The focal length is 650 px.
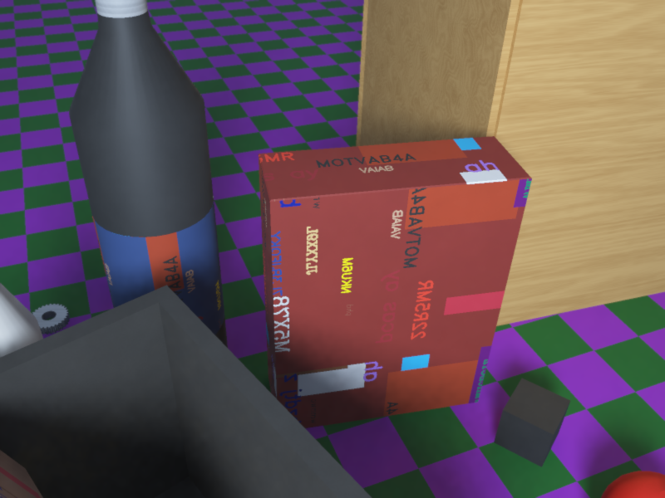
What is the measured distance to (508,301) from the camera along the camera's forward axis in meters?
0.596

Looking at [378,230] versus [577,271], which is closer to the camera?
[378,230]

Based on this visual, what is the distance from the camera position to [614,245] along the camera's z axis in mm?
594

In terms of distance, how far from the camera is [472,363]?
0.505 m

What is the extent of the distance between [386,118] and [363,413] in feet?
1.021

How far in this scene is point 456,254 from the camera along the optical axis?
1.425ft

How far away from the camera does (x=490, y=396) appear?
0.542 m

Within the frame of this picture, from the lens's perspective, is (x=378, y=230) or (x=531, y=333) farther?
(x=531, y=333)

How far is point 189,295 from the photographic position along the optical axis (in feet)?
1.607

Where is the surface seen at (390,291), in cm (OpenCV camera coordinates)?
(3.9, 2.9, 44.2)

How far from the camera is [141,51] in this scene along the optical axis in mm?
397

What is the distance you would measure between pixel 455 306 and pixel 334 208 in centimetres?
13.0

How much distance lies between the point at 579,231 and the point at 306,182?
291mm

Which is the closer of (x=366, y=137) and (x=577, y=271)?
(x=577, y=271)

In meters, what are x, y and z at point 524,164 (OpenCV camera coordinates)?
(0.149, -0.066, 0.506)

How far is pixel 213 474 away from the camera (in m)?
0.416

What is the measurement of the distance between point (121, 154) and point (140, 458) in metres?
0.198
